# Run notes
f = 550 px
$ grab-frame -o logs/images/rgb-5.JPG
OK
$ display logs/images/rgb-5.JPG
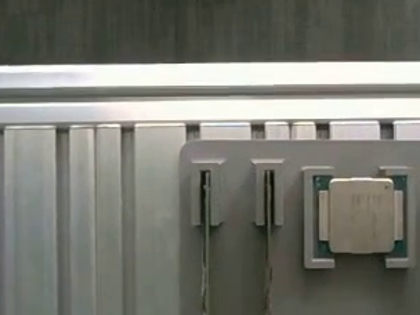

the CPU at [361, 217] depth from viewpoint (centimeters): 30.8
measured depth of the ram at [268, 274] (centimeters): 31.4
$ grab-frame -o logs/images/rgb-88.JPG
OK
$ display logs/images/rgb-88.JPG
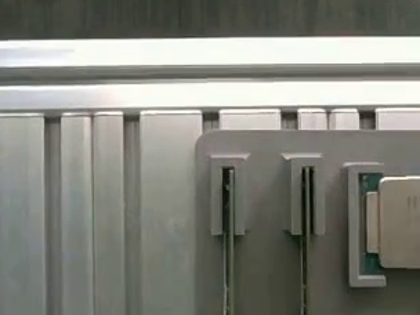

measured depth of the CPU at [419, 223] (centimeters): 24.8
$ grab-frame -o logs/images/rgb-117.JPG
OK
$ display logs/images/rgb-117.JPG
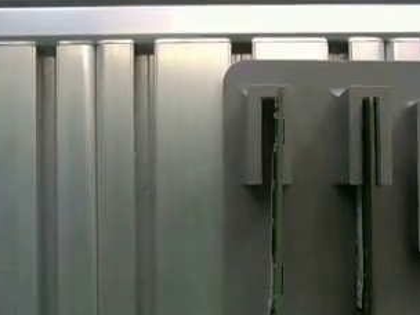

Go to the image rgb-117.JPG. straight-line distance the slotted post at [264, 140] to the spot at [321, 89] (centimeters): 3.8
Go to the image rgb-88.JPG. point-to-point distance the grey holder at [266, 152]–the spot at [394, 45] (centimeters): 8.8
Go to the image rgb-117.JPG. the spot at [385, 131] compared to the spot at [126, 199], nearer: spot at [385, 131]
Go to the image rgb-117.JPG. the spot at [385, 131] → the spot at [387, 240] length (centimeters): 4.7
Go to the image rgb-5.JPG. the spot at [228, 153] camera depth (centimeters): 32.8
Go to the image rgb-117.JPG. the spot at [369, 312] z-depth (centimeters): 18.4
